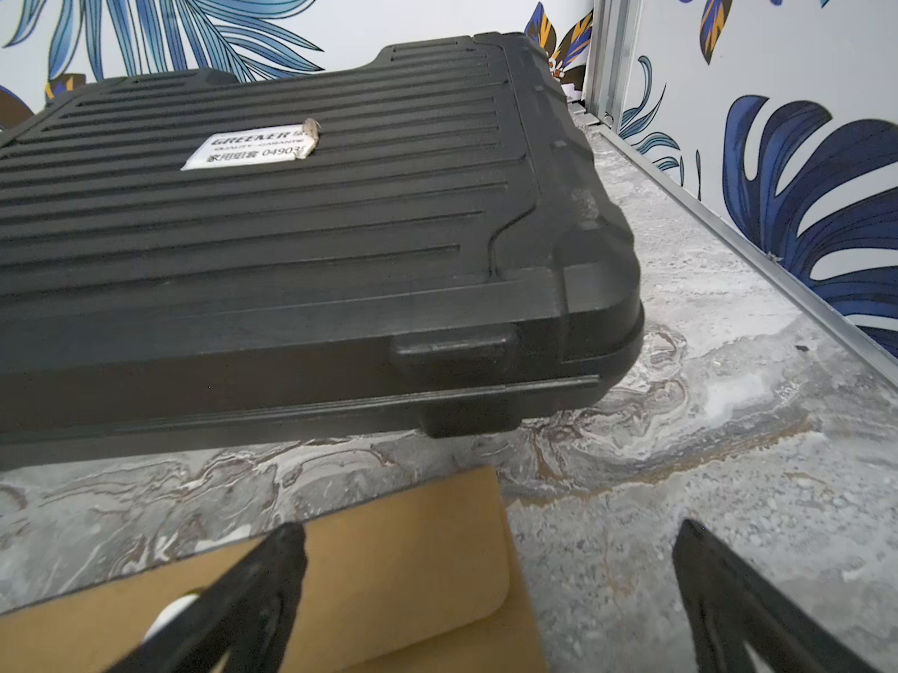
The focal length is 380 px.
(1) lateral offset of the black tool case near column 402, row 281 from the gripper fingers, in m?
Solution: Left by 0.033 metres
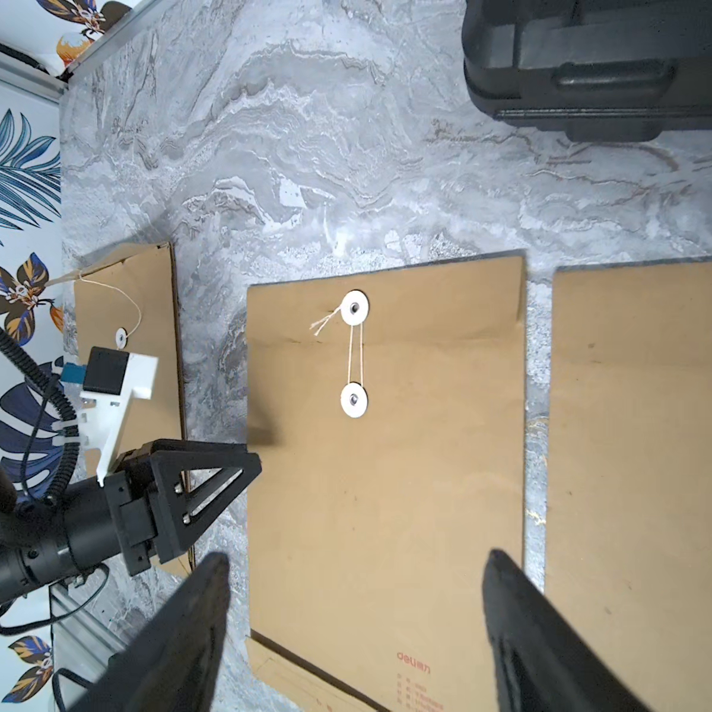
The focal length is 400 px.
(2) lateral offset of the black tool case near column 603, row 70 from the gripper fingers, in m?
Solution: Right by 0.096 metres
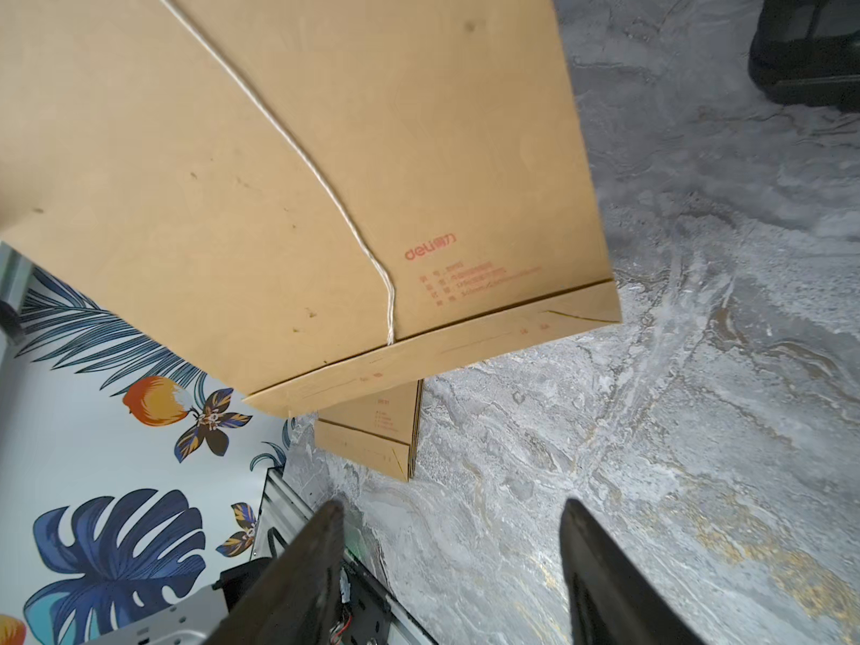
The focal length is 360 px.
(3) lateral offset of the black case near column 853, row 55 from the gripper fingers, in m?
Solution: Right by 0.224 metres
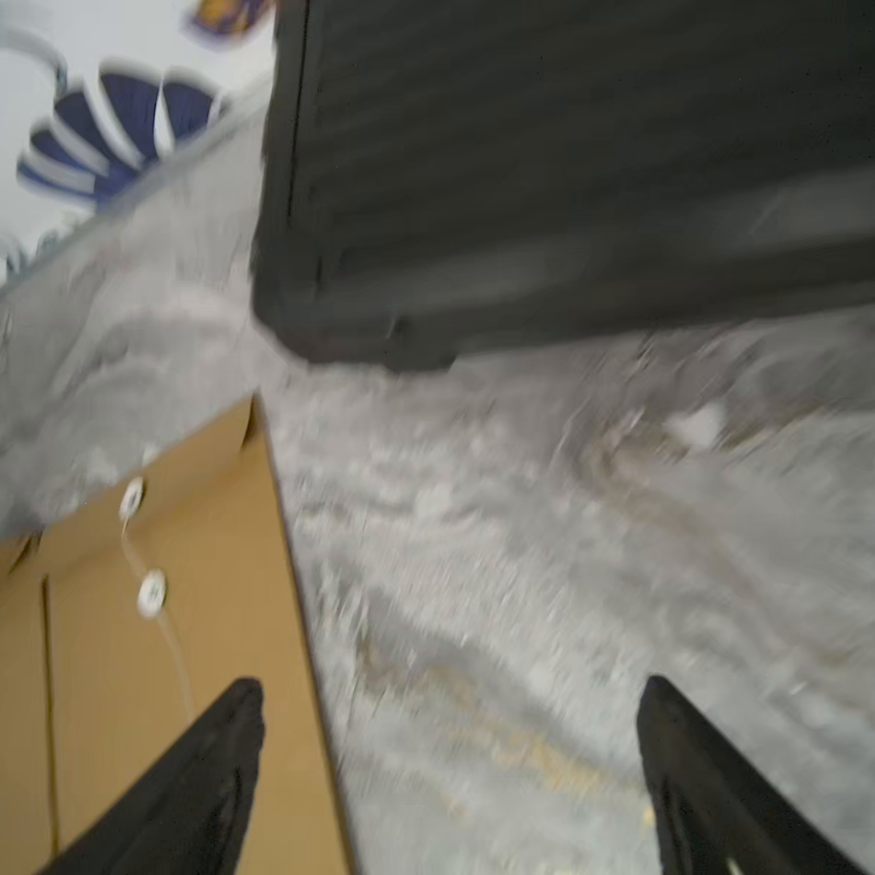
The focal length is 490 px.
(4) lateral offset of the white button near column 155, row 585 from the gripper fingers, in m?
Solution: Left by 0.209 metres
